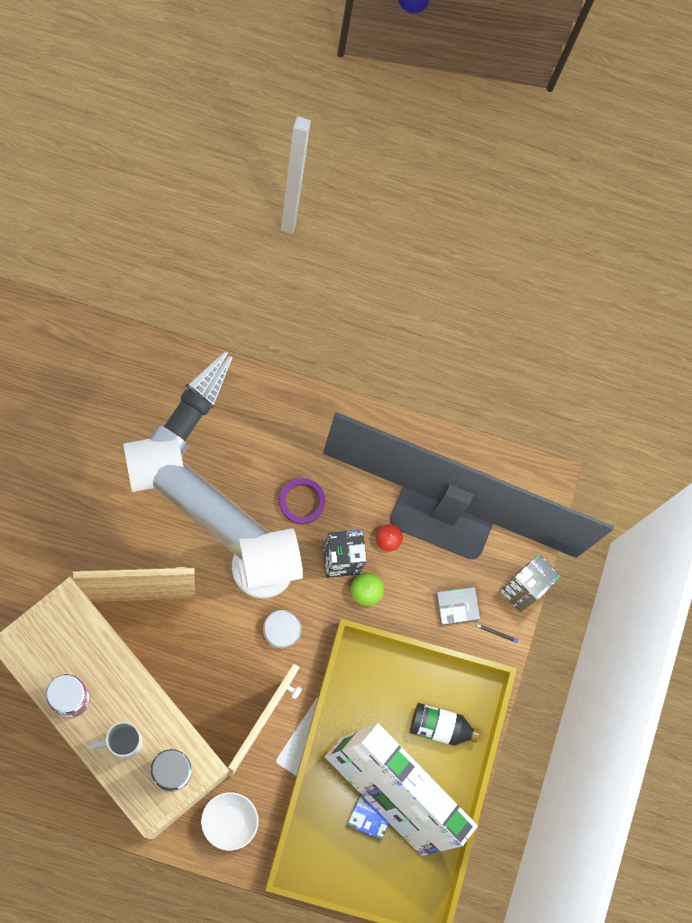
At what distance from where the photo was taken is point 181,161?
199.50 inches

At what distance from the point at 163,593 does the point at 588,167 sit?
1945 millimetres

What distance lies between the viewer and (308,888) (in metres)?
3.963

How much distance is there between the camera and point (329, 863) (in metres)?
3.977

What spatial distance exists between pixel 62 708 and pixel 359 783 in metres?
0.746

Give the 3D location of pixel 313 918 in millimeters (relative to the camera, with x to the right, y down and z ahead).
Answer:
(-84, 1161, 4683)

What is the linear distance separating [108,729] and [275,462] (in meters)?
0.800

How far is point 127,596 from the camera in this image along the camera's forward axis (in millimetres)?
3987

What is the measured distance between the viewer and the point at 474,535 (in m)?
4.140

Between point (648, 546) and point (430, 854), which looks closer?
point (430, 854)

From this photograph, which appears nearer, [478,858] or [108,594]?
[108,594]

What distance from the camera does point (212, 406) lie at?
3907 millimetres

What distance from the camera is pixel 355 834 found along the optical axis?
13.102 ft

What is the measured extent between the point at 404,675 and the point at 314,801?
339 millimetres

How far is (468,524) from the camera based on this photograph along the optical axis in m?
4.144

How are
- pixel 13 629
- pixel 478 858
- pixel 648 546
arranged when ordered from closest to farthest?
1. pixel 13 629
2. pixel 648 546
3. pixel 478 858

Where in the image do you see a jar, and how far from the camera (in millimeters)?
[171,770], 3515 millimeters

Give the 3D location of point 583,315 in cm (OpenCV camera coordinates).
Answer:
(65.3, -40.3, 506.4)
